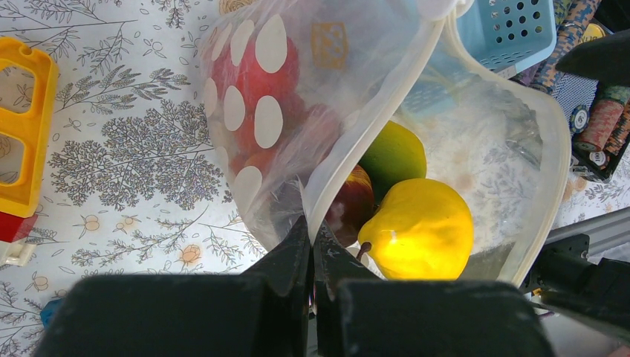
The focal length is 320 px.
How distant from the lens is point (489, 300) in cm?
3.2

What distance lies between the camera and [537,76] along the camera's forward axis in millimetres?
402

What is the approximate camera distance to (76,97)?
10.72 inches

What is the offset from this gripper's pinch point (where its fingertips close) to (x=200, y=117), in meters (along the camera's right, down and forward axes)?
(-0.110, -0.082, 0.161)

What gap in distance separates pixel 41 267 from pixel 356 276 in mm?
335

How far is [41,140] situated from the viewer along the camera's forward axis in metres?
0.25

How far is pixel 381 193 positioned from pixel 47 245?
299mm

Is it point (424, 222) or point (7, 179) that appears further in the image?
point (7, 179)

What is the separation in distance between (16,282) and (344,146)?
13.50 inches

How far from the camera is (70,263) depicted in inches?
11.59

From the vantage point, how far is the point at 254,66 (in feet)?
0.58

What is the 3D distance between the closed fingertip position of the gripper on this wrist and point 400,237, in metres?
0.06

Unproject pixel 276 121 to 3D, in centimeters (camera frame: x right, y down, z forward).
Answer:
(-2.0, -3.0, 15.9)

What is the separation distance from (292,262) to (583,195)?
653 millimetres

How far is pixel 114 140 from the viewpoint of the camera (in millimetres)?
288

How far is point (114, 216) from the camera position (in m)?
0.30

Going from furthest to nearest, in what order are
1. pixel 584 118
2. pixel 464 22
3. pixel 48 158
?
pixel 584 118
pixel 464 22
pixel 48 158

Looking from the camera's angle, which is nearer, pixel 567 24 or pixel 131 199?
pixel 131 199

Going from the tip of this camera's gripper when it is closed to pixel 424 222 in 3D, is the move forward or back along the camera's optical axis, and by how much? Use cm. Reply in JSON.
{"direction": "forward", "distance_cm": 3.4}

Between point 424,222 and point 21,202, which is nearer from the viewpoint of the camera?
point 424,222

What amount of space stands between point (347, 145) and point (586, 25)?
48.8 cm

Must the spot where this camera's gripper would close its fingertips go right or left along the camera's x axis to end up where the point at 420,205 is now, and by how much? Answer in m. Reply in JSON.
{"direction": "right", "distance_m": 0.064}

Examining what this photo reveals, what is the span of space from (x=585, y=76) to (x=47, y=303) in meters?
0.42

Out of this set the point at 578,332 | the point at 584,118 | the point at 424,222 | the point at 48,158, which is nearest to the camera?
the point at 424,222

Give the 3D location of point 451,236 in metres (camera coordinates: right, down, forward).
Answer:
(0.080, 0.032, 0.189)

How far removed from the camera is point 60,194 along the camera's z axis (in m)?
0.28

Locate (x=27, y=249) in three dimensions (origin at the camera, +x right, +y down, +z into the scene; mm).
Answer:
(-233, 54, 254)
